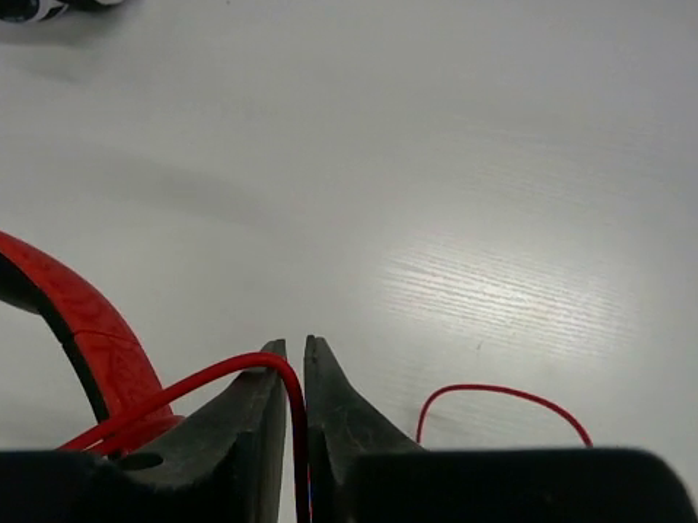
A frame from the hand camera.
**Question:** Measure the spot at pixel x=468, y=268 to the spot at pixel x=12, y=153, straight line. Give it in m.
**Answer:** 0.334

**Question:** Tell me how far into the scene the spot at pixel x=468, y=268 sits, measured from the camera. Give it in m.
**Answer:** 0.375

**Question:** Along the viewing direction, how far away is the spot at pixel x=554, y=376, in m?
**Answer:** 0.354

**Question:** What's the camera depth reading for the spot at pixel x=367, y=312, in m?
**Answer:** 0.368

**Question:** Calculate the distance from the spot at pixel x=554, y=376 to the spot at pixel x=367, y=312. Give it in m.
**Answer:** 0.120

